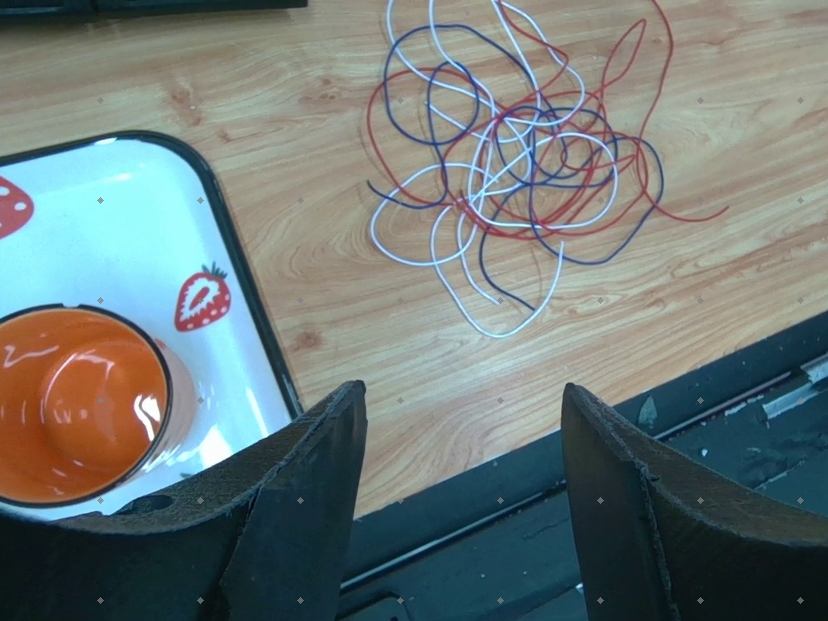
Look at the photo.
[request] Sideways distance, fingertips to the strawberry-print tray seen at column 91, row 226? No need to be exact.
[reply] 22 cm left.
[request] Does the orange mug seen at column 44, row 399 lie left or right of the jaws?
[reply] Confirmed: left.
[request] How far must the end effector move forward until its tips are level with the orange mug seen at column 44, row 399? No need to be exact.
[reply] Looks like 8 cm.
